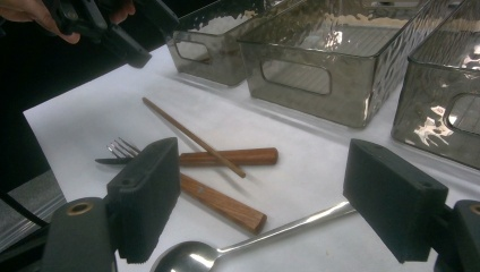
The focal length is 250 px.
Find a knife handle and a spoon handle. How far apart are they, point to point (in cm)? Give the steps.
Knife handle: pixel (246, 217), depth: about 18.4 cm
Spoon handle: pixel (342, 209), depth: about 18.3 cm
Difference across the image: about 7.2 cm
Depth difference = 18.4 - 18.3 = 0.1 cm
Straight-line distance = sqrt(difference across the image^2 + depth difference^2) = sqrt(7.2^2 + 0.1^2) = 7.2 cm
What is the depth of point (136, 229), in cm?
6.6
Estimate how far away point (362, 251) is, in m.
0.160
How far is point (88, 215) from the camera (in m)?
0.059
